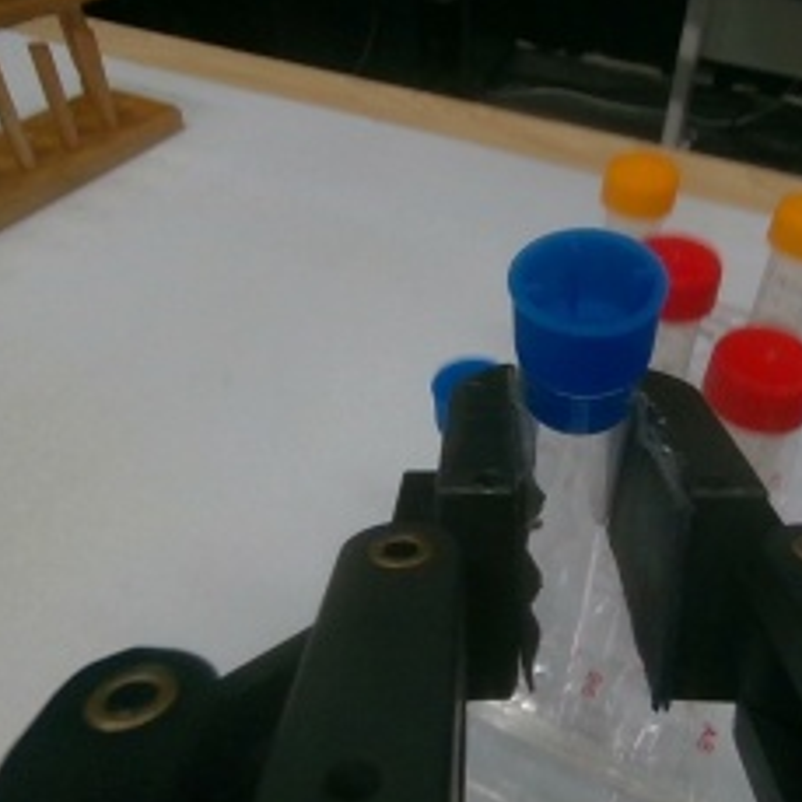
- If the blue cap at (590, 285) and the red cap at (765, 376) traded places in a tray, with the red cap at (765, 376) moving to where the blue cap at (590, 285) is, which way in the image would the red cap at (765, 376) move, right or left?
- Left.
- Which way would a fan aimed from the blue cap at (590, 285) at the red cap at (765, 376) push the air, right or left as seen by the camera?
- Right.
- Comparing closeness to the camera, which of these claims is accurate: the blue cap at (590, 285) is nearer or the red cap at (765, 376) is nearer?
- The blue cap is nearer.
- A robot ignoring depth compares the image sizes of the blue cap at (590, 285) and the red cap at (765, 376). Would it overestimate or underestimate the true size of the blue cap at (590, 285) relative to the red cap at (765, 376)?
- Overestimate.
